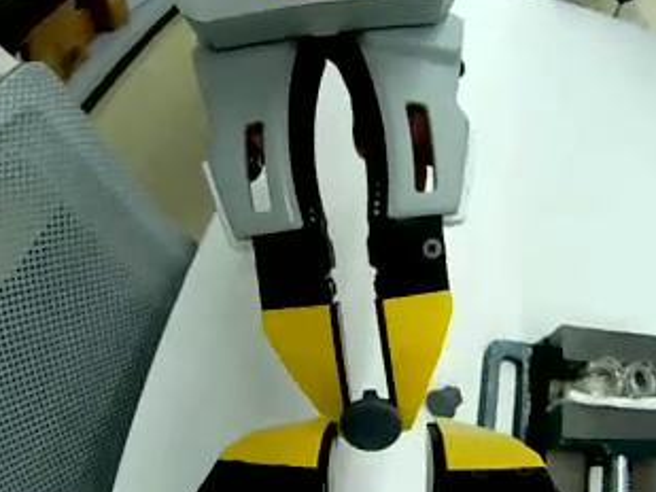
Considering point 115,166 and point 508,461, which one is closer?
point 508,461

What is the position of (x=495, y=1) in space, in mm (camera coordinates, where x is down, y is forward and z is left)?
(-310, 482, -209)

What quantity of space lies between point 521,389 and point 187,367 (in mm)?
185

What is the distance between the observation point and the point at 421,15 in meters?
0.116

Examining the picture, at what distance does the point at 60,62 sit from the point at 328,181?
148.8 cm

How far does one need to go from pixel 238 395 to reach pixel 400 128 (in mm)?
171

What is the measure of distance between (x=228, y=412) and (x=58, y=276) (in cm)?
12.1

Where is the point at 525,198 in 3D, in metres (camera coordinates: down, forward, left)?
(-0.033, 0.302, -0.142)

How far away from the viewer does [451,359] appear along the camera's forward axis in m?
0.240

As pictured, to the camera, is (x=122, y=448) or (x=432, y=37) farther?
(x=122, y=448)

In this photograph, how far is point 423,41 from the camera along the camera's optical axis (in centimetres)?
12.5

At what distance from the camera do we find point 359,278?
0.887 feet

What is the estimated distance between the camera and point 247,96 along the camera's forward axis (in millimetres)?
131

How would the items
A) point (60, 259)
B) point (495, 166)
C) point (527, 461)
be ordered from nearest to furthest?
point (527, 461) < point (60, 259) < point (495, 166)

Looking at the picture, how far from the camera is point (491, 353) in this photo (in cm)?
23.5

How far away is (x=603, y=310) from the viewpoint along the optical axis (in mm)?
251

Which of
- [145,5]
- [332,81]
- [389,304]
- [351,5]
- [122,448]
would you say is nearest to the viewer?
[351,5]

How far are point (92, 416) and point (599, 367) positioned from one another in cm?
28.4

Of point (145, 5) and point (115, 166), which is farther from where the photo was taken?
point (145, 5)

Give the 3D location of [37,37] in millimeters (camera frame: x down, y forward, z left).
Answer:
(-655, 1148, 987)

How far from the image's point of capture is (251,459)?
8.4 centimetres

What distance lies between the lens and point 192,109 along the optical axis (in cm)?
150.5

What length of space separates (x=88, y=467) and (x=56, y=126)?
201 millimetres
